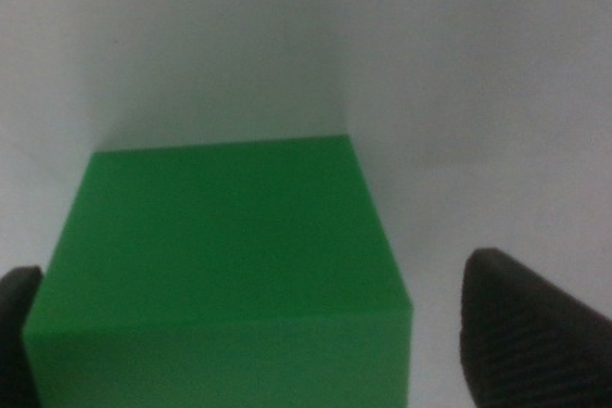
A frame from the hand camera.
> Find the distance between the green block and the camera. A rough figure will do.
around 9 cm
